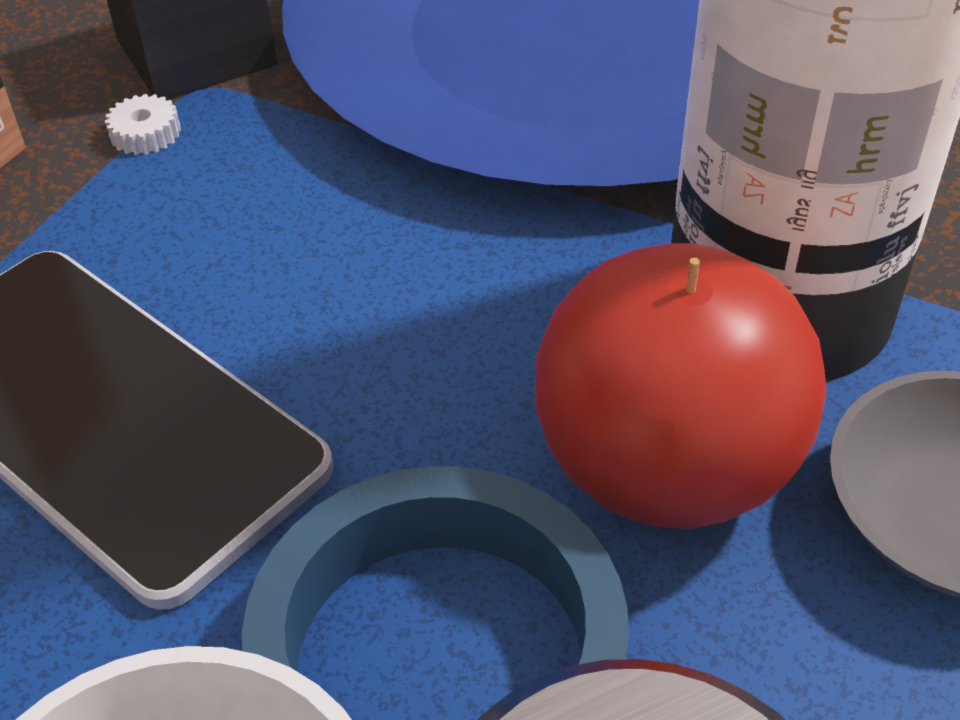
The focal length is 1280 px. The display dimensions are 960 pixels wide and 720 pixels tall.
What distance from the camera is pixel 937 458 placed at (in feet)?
1.244

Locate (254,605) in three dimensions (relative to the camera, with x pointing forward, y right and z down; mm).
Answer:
(327, -58, 63)

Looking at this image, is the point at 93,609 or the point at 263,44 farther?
the point at 263,44

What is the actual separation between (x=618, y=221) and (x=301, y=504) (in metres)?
0.161

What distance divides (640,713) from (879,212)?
20.2 cm

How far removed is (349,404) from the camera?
1.324 feet

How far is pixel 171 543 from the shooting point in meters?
0.359

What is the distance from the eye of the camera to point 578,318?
1.109ft

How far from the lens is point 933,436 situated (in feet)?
1.251

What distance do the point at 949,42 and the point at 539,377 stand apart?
0.134 meters

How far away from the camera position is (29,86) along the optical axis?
1.721 feet

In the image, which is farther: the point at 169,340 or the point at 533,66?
the point at 533,66

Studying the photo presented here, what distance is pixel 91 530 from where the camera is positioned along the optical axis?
36.3cm

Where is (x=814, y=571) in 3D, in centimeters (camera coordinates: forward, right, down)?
(35.8, 9.4, 5.9)

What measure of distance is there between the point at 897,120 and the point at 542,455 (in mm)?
140

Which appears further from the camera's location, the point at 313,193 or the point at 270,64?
the point at 270,64

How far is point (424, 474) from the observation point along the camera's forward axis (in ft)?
1.161
